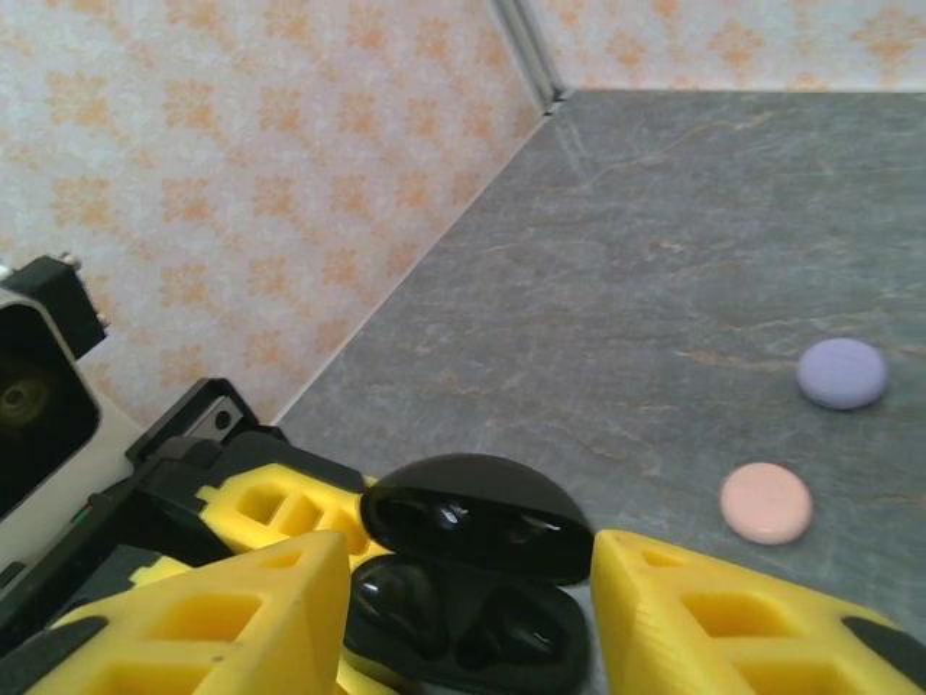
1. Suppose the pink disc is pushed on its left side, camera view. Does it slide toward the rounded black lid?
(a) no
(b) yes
a
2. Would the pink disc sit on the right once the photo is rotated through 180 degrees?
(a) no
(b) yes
a
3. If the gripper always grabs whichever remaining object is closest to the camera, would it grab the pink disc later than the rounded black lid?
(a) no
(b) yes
b
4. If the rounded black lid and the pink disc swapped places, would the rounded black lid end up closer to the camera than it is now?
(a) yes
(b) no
b
